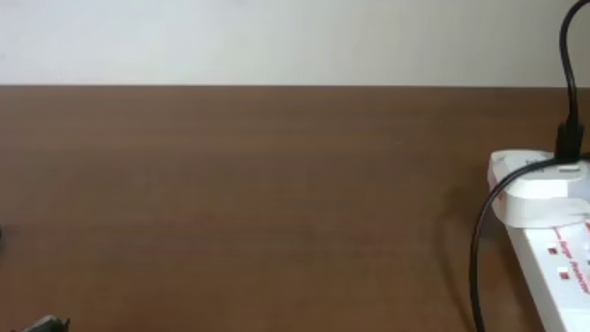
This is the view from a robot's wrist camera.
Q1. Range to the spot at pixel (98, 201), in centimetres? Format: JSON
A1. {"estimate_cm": 44.4}

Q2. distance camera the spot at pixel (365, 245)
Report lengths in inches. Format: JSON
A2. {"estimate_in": 15.1}

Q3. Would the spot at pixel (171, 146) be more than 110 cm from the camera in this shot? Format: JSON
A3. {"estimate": false}

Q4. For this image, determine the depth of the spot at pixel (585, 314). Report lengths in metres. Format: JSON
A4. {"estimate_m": 0.285}

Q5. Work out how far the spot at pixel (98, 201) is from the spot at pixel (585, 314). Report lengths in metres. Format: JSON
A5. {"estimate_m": 0.348}

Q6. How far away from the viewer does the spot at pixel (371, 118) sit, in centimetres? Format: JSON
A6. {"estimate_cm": 55.4}

